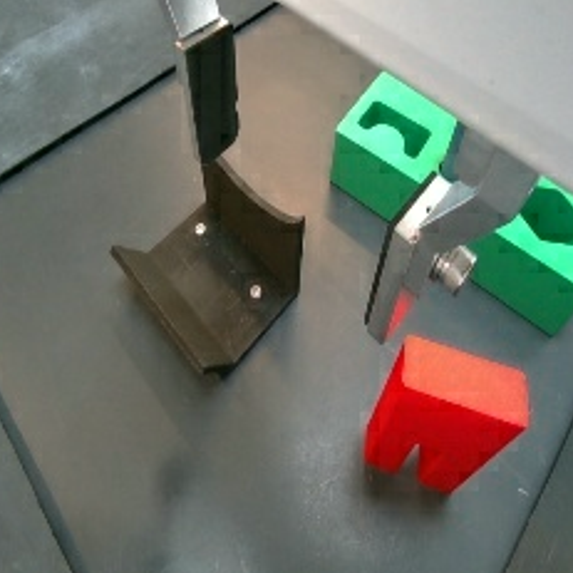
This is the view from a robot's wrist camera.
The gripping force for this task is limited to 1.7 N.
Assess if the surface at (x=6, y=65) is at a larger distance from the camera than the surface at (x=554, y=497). yep
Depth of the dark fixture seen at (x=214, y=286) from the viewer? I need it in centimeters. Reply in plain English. The dark fixture seen at (x=214, y=286) appears at a camera distance of 33.8 centimeters.
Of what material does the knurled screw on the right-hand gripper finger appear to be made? Metal
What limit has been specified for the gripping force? 1.7 N
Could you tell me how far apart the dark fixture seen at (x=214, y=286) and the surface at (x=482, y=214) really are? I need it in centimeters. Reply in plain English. Measured point to point, the dark fixture seen at (x=214, y=286) and the surface at (x=482, y=214) are 26.7 centimeters apart.
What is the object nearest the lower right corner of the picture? A red block with a notch
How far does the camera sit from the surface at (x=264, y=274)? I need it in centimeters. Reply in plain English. In this image, the depth of the surface at (x=264, y=274) is roughly 34.5 centimeters.
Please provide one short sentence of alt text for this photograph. A robotic gripper is positioned above a dark surface holding a red block, green blocks and a black fixture.
